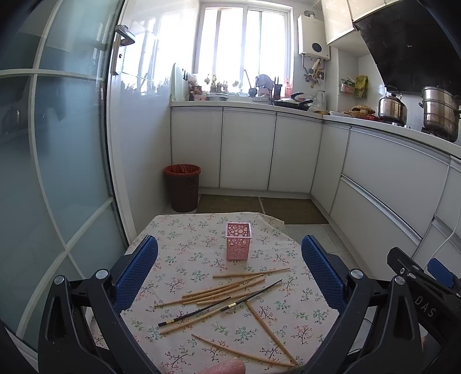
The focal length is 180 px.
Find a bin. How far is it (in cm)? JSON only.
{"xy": [181, 175], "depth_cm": 112.9}
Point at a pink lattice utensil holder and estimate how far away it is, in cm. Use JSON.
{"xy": [237, 231], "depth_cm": 56.9}
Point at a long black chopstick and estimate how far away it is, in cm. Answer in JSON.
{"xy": [181, 317], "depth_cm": 33.1}
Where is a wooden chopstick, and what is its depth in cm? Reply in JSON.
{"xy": [258, 273], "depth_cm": 48.7}
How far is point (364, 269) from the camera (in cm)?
68.9
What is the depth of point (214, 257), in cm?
54.5
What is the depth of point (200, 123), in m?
1.28
